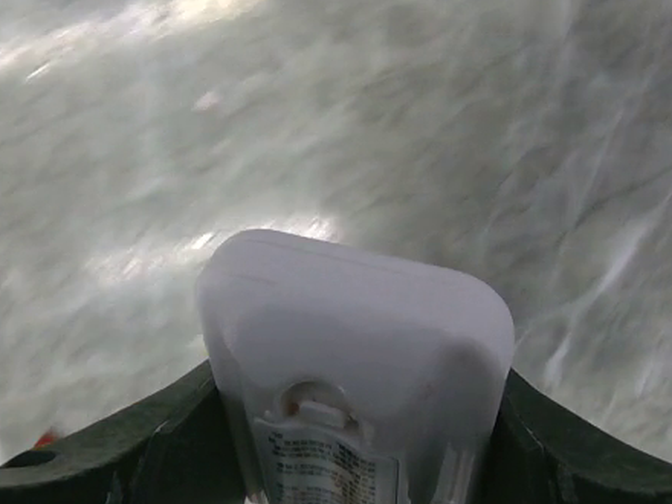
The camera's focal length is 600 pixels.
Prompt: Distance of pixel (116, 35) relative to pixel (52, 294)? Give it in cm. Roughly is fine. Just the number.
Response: 10

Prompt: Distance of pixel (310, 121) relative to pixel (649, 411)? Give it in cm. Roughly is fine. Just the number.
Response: 15

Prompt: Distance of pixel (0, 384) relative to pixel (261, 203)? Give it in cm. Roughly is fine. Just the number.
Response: 14

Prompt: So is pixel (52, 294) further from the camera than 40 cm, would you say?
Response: no

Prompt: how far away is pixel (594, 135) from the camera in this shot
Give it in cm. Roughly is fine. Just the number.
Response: 17

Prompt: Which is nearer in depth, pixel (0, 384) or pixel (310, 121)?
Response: pixel (310, 121)

